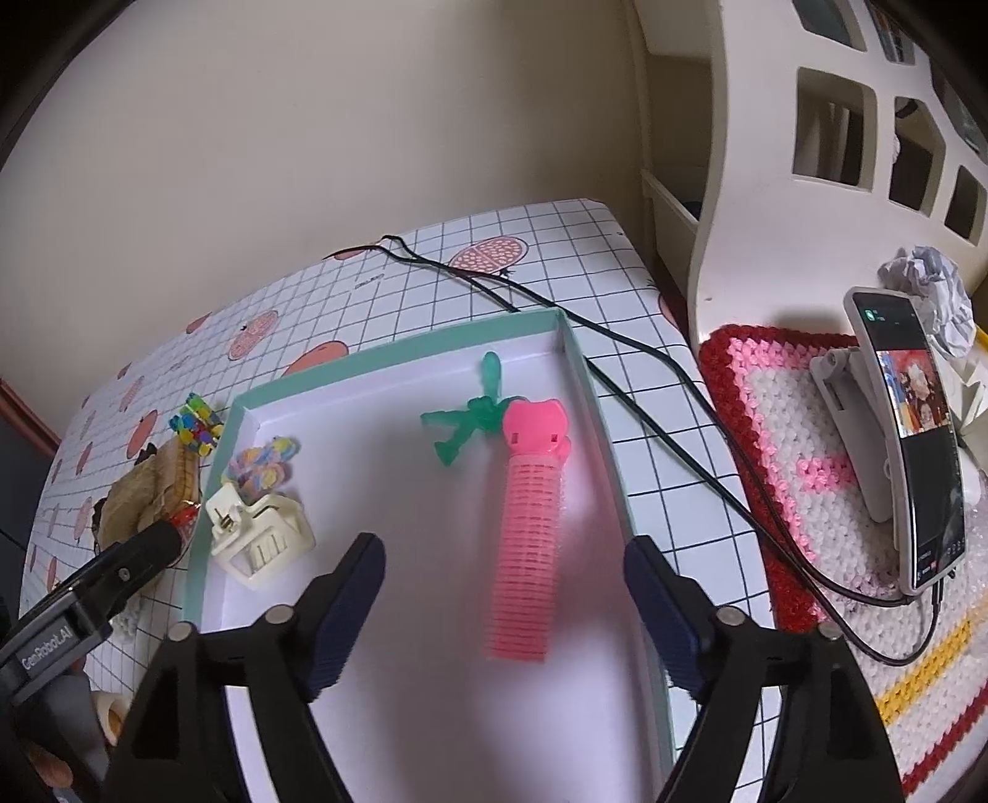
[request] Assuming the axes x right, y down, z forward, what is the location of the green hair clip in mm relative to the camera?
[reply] (-15, -7, 190)
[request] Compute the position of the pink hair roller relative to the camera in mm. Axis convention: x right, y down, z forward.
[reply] (12, 33, 138)
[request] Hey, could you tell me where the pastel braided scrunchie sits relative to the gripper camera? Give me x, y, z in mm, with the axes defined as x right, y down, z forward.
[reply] (-135, 18, 186)
